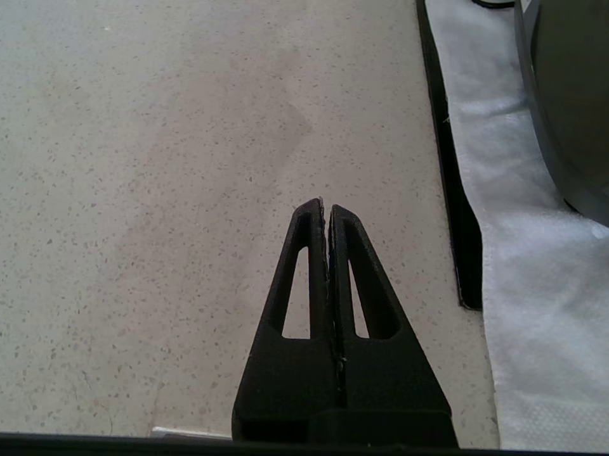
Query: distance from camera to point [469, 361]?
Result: 11.8 inches.
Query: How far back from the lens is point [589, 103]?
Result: 11.3 inches.
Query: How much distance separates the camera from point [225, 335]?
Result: 11.7 inches.
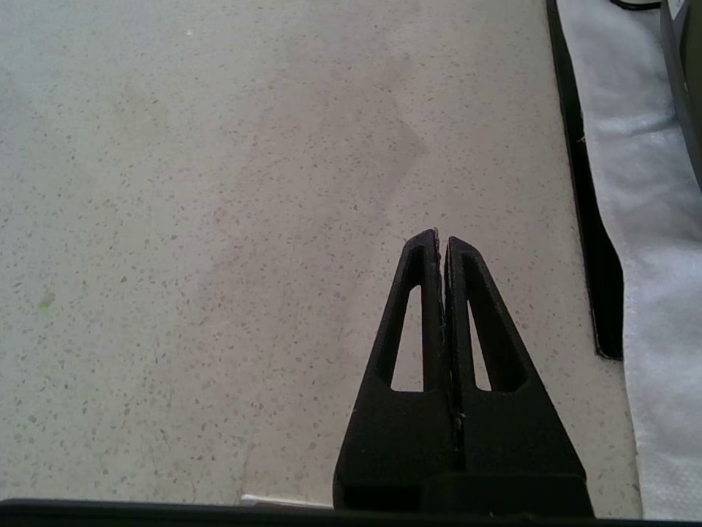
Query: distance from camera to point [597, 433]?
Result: 10.8 inches.
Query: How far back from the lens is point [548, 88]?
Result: 17.8 inches.
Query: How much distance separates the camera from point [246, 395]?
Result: 11.9 inches.
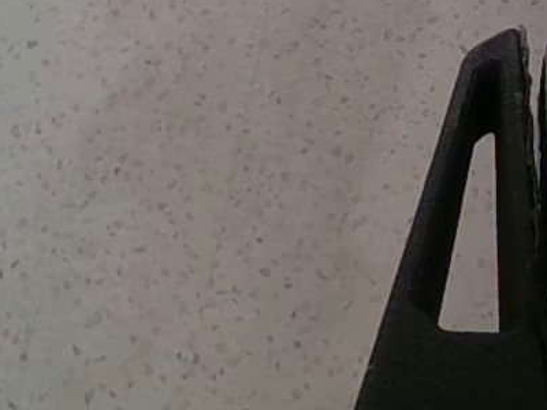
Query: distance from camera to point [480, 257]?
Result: 11.9 inches.
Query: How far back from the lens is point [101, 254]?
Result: 13.2 inches.
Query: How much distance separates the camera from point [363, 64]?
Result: 13.9 inches.
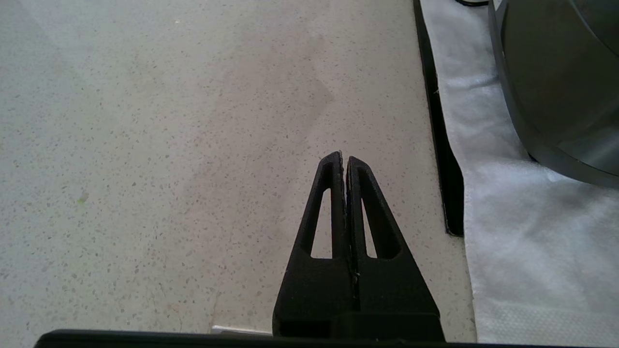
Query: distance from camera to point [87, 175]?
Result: 13.7 inches.
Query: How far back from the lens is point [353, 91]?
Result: 16.6 inches.
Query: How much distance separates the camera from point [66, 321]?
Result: 10.7 inches.
